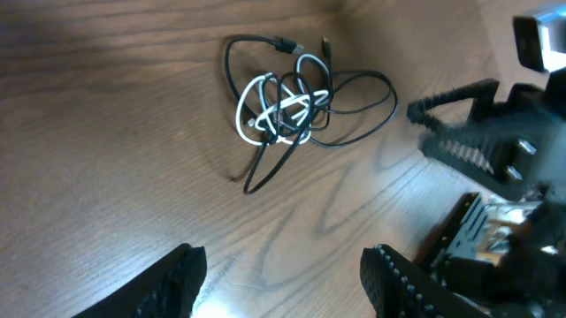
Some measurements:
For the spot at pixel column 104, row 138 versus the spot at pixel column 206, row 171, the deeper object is the spot at pixel column 206, row 171.
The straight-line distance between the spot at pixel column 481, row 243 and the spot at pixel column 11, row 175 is sixty-four centimetres.
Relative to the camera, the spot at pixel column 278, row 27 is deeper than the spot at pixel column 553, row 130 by seventeen centimetres.
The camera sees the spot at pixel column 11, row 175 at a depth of twenty centimetres.
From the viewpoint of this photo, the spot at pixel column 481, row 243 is fifty-one centimetres away.
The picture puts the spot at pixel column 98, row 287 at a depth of twenty-two centimetres.
